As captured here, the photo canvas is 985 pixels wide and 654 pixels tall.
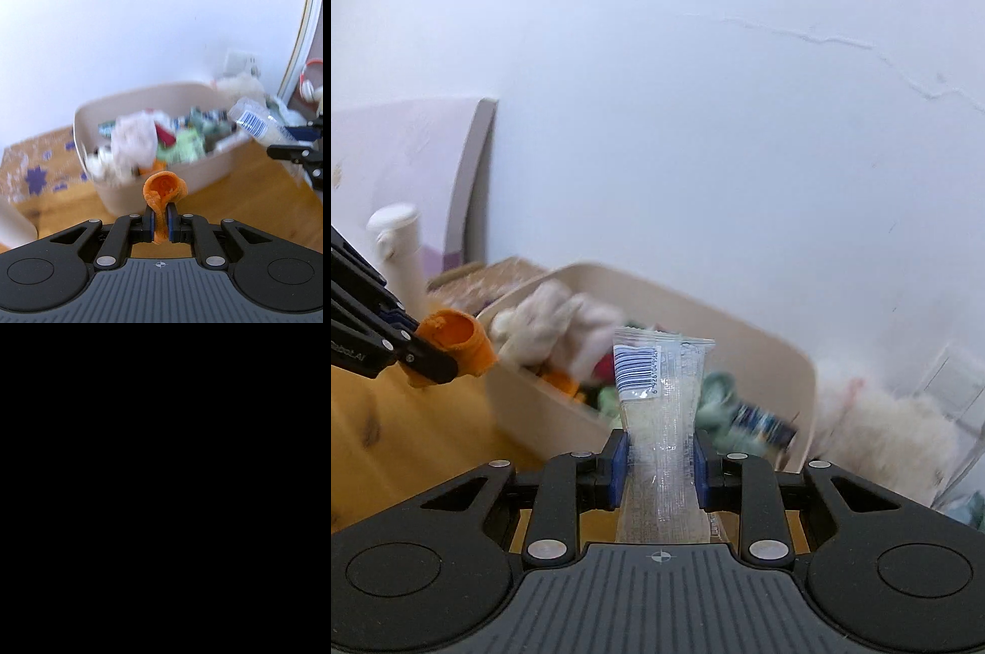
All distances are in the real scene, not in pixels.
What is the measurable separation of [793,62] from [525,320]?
1.269ft

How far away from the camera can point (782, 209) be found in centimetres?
40.0

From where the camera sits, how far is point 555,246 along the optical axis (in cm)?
59.2

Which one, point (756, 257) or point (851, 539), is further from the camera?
point (756, 257)

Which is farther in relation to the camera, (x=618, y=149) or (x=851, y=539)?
(x=618, y=149)

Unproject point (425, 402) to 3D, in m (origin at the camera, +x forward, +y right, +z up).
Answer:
(0.337, -0.247, -0.078)

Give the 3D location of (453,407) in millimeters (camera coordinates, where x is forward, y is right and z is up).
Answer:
(344, -214, -82)

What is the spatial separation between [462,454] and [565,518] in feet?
0.989

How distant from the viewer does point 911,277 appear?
0.348 m

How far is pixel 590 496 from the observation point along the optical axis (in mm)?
87

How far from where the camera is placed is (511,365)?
259 mm

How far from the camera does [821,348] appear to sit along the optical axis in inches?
17.10

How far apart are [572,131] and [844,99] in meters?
0.376

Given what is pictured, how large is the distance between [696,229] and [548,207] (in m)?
0.259

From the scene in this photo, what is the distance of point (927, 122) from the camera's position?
273mm

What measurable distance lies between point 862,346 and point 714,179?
27.0cm

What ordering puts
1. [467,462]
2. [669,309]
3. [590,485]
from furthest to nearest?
1. [669,309]
2. [467,462]
3. [590,485]

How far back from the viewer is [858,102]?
1.005ft

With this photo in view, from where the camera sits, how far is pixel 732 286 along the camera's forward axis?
0.469 meters

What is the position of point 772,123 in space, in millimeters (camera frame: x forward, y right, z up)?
(365, 129, 232)

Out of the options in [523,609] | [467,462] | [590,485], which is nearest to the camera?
[523,609]

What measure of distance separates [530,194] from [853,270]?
1.656ft

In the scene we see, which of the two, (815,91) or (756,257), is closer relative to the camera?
(815,91)
